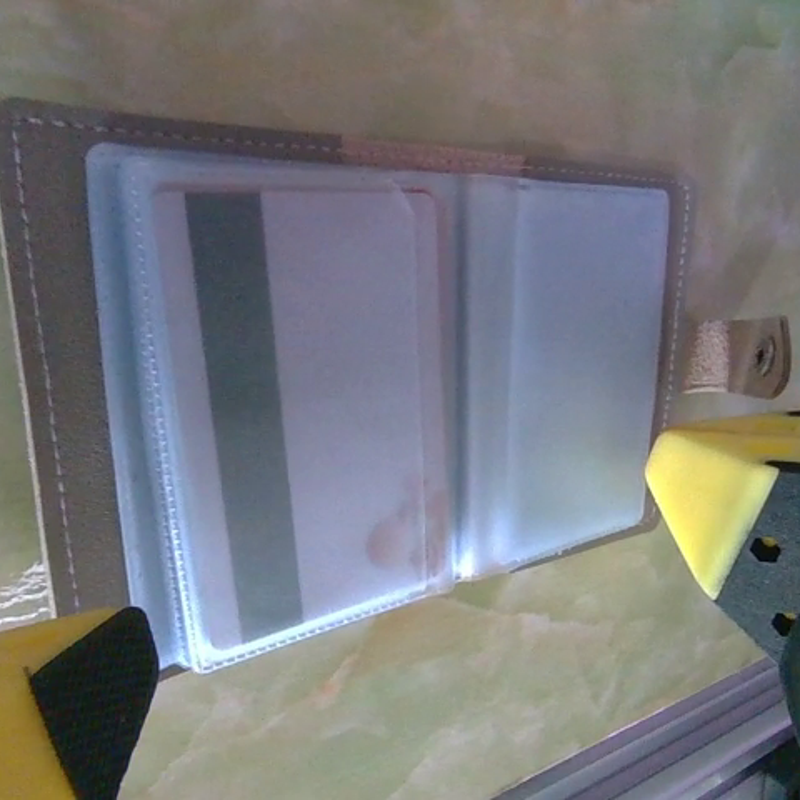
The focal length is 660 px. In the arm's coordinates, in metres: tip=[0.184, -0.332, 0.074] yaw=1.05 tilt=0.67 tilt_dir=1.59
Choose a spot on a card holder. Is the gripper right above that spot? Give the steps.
Card holder: pixel (345, 379)
Where the gripper would land: (340, 507)
Gap right in the image ≈ 0.002 m
Gap up in the image ≈ 0.027 m
Image right, in the arm's axes = (cos(yaw), sin(yaw)) = (cos(1.05), sin(1.05)) = (0.498, 0.867)
Image up, in the arm's axes = (-sin(yaw), cos(yaw)) = (-0.867, 0.498)
Move = gap right × image right + gap up × image up = 0.002 × (0.498, 0.867) + 0.027 × (-0.867, 0.498) = (-0.022, 0.015) m
Target = tip + move = (0.184, -0.332) + (-0.022, 0.015) = (0.162, -0.317) m
Distance to move = √((-0.022)² + 0.015²) = 0.027 m
Lined up (within 0.02 m)? 0.027 ≥ 0.02, so no
